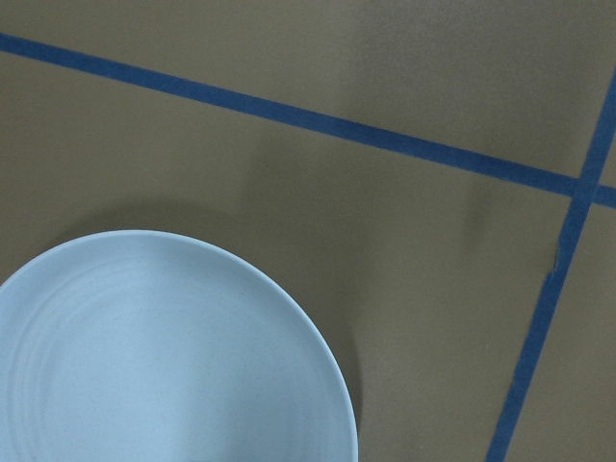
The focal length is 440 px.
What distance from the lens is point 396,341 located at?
0.799 ft

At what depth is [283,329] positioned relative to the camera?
23.6 cm

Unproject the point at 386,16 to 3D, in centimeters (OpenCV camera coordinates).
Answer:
(4.0, -11.0, 22.9)

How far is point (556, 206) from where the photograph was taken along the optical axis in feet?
0.751

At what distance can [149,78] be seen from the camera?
0.245 m

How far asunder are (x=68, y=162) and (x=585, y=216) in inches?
11.11

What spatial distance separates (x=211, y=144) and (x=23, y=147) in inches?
4.38

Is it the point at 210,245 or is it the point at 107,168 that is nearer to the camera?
the point at 210,245

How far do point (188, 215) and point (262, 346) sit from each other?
0.084 m

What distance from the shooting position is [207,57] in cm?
24.1

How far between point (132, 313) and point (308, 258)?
10.4 cm

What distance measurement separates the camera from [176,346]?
25.1cm

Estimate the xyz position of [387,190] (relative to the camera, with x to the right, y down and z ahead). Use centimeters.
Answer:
(4.2, -2.1, 23.7)

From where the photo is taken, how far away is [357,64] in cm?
23.3

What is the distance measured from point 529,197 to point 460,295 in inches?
2.44

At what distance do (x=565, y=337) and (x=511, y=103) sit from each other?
12.5 centimetres

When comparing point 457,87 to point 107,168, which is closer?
point 457,87

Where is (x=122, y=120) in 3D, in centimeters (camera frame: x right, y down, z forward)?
(-10.4, -6.1, 24.9)

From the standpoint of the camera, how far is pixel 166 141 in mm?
247

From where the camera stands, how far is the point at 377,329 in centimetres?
24.4
